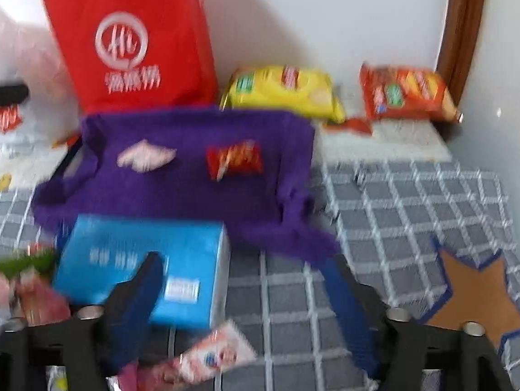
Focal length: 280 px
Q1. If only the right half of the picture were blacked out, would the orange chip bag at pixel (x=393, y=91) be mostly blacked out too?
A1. Yes

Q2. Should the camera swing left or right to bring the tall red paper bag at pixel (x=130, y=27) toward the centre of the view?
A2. Left

